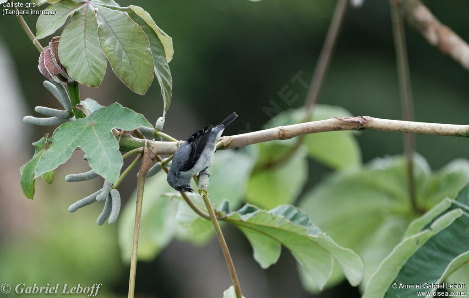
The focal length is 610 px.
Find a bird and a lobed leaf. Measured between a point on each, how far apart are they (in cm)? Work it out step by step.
Bird: pixel (195, 155), depth ≈ 72.4 cm
Lobed leaf: pixel (92, 140), depth ≈ 68.5 cm
Difference in the image plane ≈ 11.4 cm
Depth difference = 72.4 − 68.5 = 3.9 cm
Distance = √(difference in the image plane² + depth difference²) = √(11.4² + 3.9²) = 12.0 cm
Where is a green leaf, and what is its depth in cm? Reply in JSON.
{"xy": [296, 242], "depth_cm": 87.5}
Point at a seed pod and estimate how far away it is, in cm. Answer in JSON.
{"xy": [44, 121], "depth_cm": 73.4}
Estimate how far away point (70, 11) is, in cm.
72.5
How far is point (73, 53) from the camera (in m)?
0.707
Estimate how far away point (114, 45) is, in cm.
71.4
